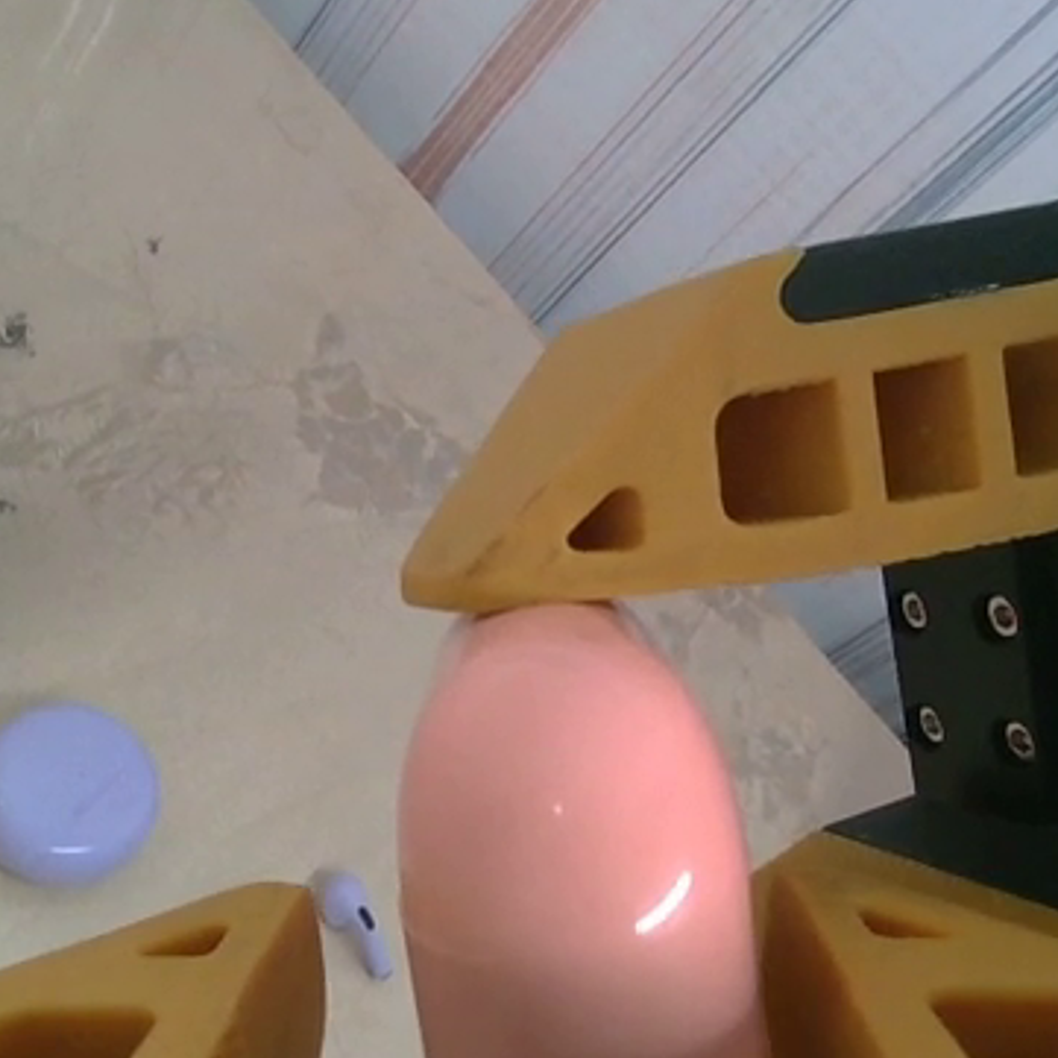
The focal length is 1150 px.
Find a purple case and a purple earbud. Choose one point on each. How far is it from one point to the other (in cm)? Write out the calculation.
Purple case: pixel (63, 792), depth ≈ 29.8 cm
Purple earbud: pixel (353, 924), depth ≈ 35.0 cm
Gap across the image ≈ 8.7 cm
Depth gap = 35.0 - 29.8 = 5.2 cm
Straight-line distance = √(gap across the image² + depth gap²) = √(8.7² + 5.2²) = 10.1 cm
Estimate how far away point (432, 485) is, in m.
0.512
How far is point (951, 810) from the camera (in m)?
0.152
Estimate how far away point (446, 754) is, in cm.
7.2
